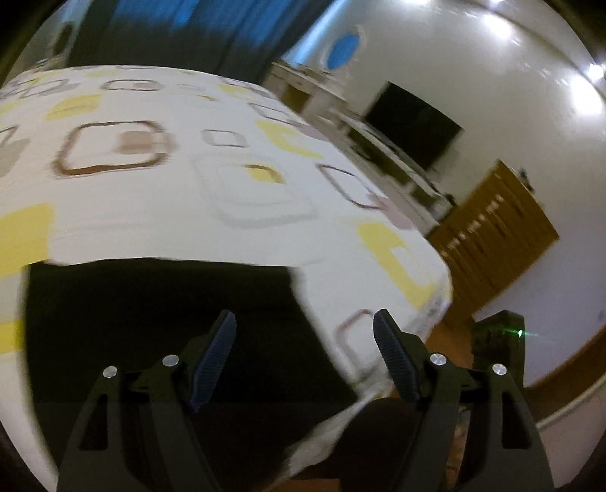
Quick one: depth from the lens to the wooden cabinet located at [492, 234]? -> 112.9 centimetres
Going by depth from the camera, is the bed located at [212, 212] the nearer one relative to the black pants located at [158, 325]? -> no
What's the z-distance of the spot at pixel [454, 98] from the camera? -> 135.9 centimetres
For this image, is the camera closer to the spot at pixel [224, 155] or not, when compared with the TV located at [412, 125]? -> yes
